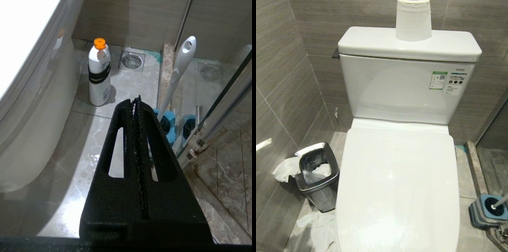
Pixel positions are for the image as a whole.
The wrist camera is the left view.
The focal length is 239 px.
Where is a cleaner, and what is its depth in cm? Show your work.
Position in the image: (98, 75)
Opposite edges: (88, 72), (110, 72)
Apparent size = 110 - 88 = 22 px
Physical size ≈ 6.8 cm
Distance from the camera = focal length · physical size / apparent size = 239 · 6.8 / 22 = 73.9 cm
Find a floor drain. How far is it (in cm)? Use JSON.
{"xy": [132, 61], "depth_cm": 96.5}
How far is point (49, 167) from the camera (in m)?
0.734
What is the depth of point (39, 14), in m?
0.443
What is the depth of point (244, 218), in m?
0.654
